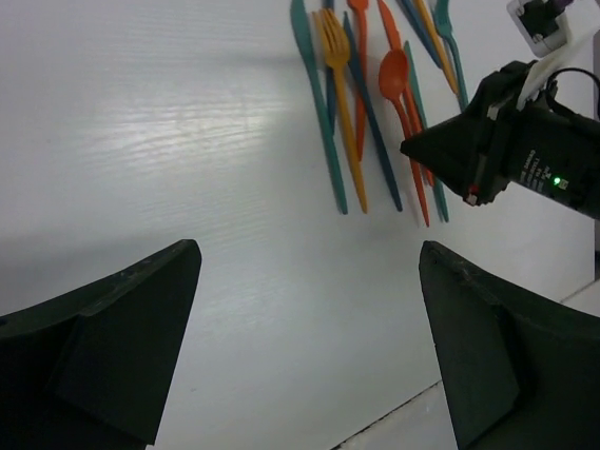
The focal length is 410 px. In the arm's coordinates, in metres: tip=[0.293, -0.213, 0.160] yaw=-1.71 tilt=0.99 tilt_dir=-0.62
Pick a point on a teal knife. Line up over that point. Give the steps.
Teal knife: at (297, 11)
Where the gripper would land: (178, 218)
Error right in the image: about 0.094 m
Error up in the image: about 0.161 m
Image right, in the arm's axes = (cos(yaw), sin(yaw)) = (cos(-1.71), sin(-1.71)) = (-0.139, -0.990)
Image up, in the arm's axes = (-sin(yaw), cos(yaw)) = (0.990, -0.139)
Move = error right * image right + error up * image up = 0.094 * (-0.139, -0.990) + 0.161 * (0.990, -0.139) = (0.146, -0.115) m
New position = tip + move = (0.293, -0.213) + (0.146, -0.115) = (0.439, -0.328) m
Distance to move = sqrt(0.146^2 + (-0.115)^2) = 0.186 m
Lined up before moving (within 0.02 m)? 0.186 >= 0.02, so no
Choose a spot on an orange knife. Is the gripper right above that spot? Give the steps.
Orange knife: at (387, 18)
Where the gripper would land: (178, 218)
Error right in the image: about 0.188 m
Error up in the image: about 0.175 m
Image right, in the arm's axes = (cos(yaw), sin(yaw)) = (cos(-1.71), sin(-1.71)) = (-0.139, -0.990)
Image up, in the arm's axes = (-sin(yaw), cos(yaw)) = (0.990, -0.139)
Move = error right * image right + error up * image up = 0.188 * (-0.139, -0.990) + 0.175 * (0.990, -0.139) = (0.147, -0.210) m
New position = tip + move = (0.293, -0.213) + (0.147, -0.210) = (0.440, -0.423) m
Distance to move = sqrt(0.147^2 + (-0.210)^2) = 0.256 m
Lined up (within 0.02 m)? 0.256 >= 0.02, so no
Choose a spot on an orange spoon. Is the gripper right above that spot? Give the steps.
Orange spoon: at (394, 71)
Where the gripper would land: (178, 218)
Error right in the image: about 0.191 m
Error up in the image: about 0.126 m
Image right, in the arm's axes = (cos(yaw), sin(yaw)) = (cos(-1.71), sin(-1.71)) = (-0.139, -0.990)
Image up, in the arm's axes = (-sin(yaw), cos(yaw)) = (0.990, -0.139)
Move = error right * image right + error up * image up = 0.191 * (-0.139, -0.990) + 0.126 * (0.990, -0.139) = (0.098, -0.207) m
New position = tip + move = (0.293, -0.213) + (0.098, -0.207) = (0.391, -0.420) m
Distance to move = sqrt(0.098^2 + (-0.207)^2) = 0.229 m
Lined up (within 0.02 m)? 0.229 >= 0.02, so no
